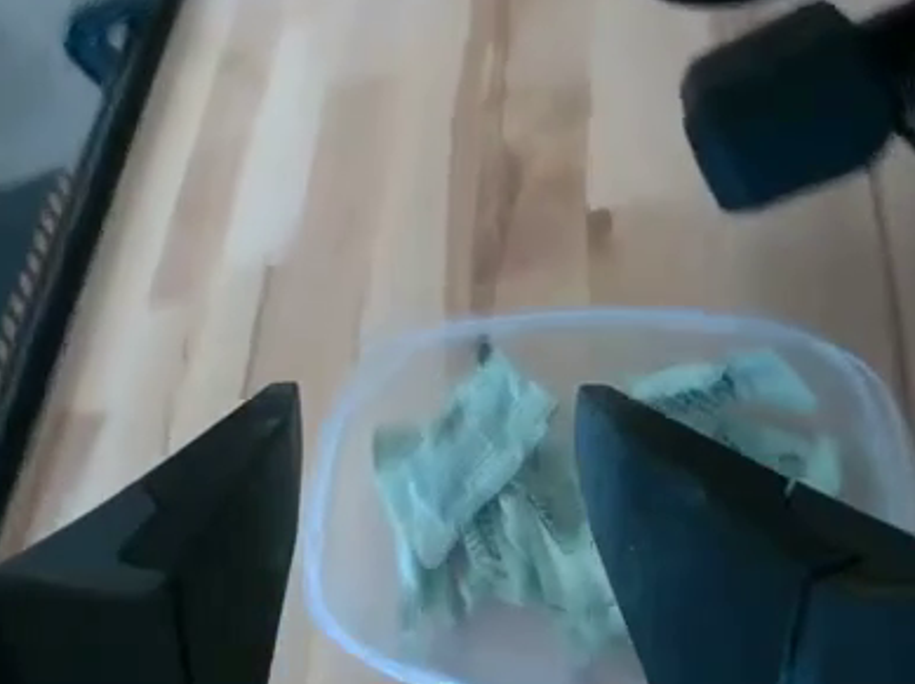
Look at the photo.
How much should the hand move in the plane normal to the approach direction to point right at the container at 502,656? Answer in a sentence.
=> It's 3 centimetres to the right and 12 centimetres down in the gripper's frame.
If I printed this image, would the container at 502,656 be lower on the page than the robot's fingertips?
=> Yes.
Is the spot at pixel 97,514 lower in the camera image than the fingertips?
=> Yes.
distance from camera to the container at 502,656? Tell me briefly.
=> Around 22 centimetres.
